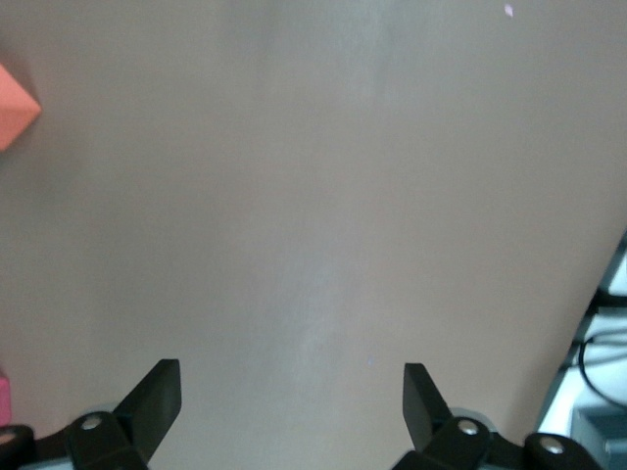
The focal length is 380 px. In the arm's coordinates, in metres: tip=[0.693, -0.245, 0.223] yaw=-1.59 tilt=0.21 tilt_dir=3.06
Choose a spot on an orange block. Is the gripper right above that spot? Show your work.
Orange block: at (21, 110)
Where the gripper would land: (308, 235)
Error right in the image ≈ -0.249 m
Error up in the image ≈ 0.125 m
Image right, in the arm's axes = (cos(yaw), sin(yaw)) = (cos(-1.59), sin(-1.59)) = (-0.019, -1.000)
Image up, in the arm's axes = (-sin(yaw), cos(yaw)) = (1.000, -0.019)
Move = error right × image right + error up × image up = -0.249 × (-0.019, -1.000) + 0.125 × (1.000, -0.019) = (0.130, 0.247) m
New position = tip + move = (0.693, -0.245) + (0.130, 0.247) = (0.823, 0.002) m
Length of the move = √(0.130² + 0.247²) = 0.279 m
Lined up (within 0.02 m)? 0.279 ≥ 0.02, so no
